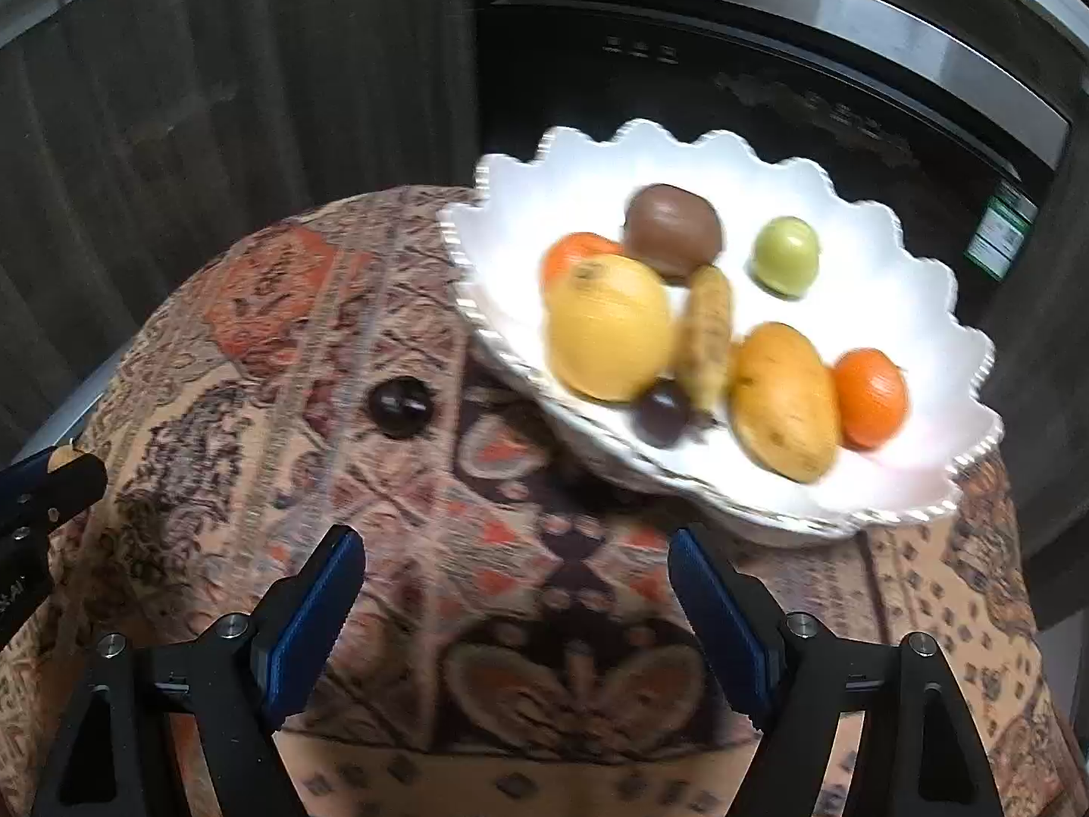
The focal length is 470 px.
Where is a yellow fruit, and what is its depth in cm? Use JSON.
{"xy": [611, 333], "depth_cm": 16.5}
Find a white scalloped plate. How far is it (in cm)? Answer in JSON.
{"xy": [877, 295], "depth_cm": 21.8}
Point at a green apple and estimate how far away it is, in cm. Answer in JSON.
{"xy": [783, 251], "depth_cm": 22.7}
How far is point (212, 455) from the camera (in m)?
0.195
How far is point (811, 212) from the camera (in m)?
0.249
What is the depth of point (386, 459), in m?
0.197
